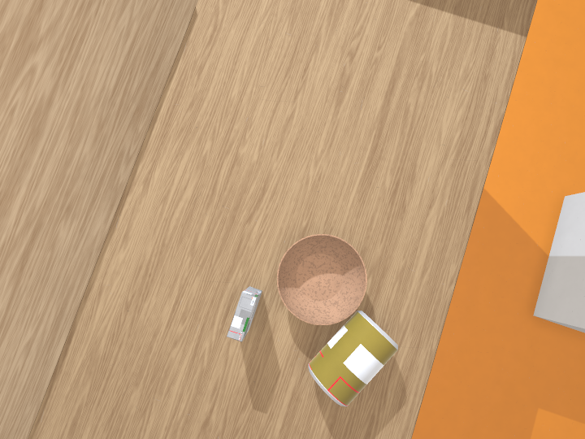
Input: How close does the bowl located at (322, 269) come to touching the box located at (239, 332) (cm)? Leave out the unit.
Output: 2.6
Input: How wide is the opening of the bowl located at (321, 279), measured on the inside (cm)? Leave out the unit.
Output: 12.3
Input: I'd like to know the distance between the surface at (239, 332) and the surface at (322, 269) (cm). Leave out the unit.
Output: 15.8
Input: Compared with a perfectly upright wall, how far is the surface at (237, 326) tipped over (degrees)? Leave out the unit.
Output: 90
